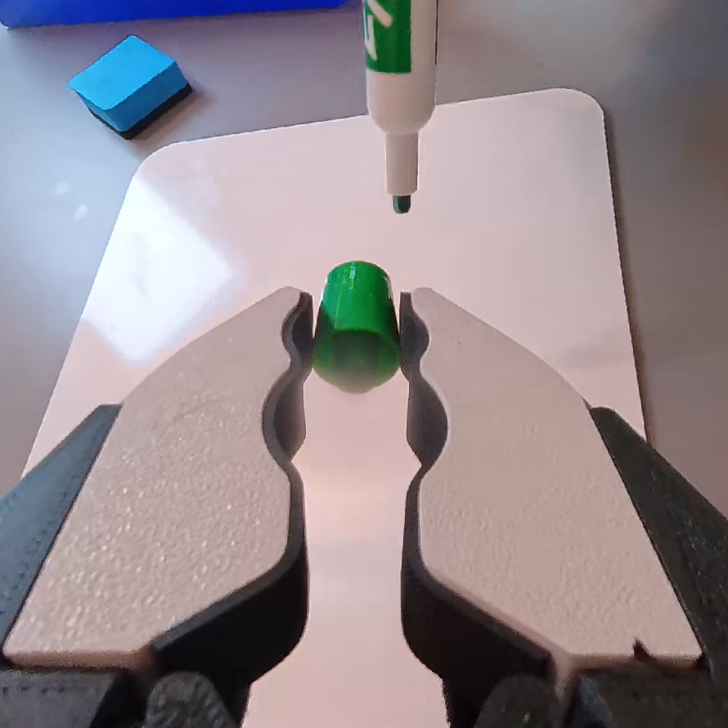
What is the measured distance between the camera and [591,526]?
78mm

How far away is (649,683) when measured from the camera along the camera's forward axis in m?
0.063

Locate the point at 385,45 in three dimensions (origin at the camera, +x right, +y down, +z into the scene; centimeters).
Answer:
(0.4, -7.2, 14.6)

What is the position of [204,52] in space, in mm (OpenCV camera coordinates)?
(-96, -187, 387)

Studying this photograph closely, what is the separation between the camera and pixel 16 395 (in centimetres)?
28.5

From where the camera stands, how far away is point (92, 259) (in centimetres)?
31.7

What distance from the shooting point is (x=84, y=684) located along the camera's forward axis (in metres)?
0.062

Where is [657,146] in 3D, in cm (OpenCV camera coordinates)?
(12.0, -9.0, 27.0)

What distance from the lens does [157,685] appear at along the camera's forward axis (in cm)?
6.1

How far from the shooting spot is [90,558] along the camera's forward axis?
0.239 feet

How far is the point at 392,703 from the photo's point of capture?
0.191 m

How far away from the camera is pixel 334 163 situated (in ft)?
1.019
